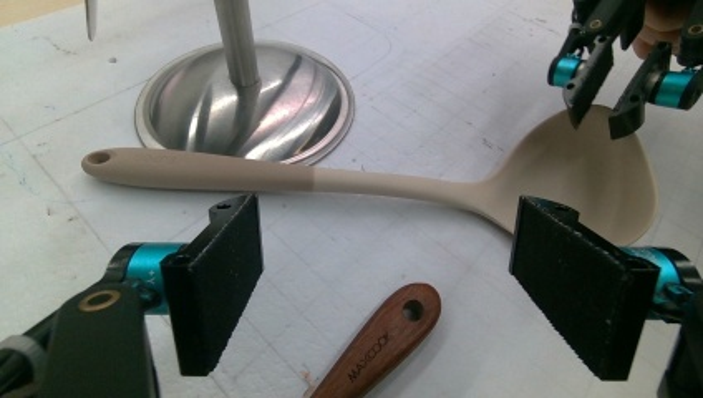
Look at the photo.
how far away is the surface at (607,24) from the camera in this shot
18 cm

Work out how far the surface at (662,35) is from the camera's viewpoint.
20 cm

The surface at (662,35) is how far from the surface at (561,165)?
9 cm

